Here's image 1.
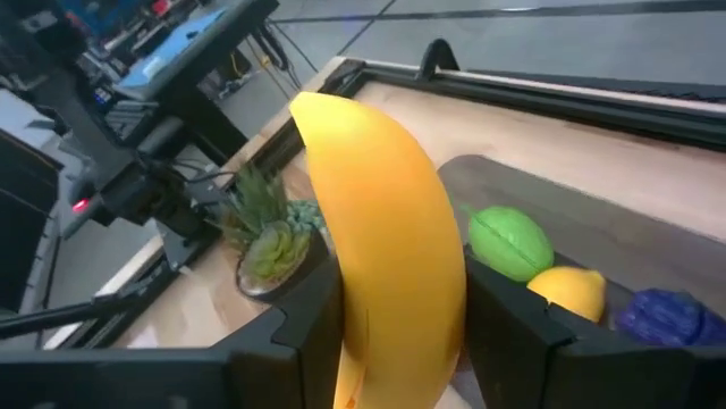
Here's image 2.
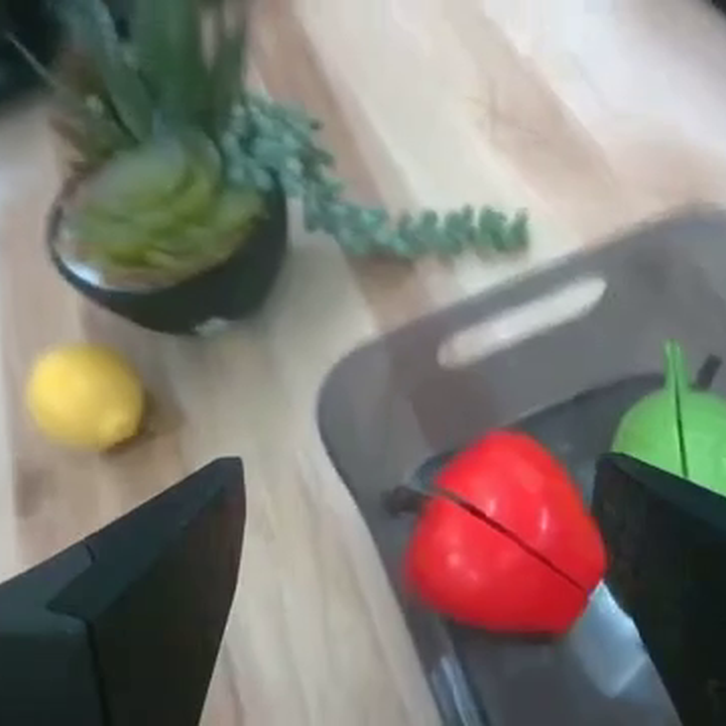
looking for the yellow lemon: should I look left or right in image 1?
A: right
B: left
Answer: A
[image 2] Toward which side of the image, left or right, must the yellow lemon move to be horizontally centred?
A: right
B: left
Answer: A
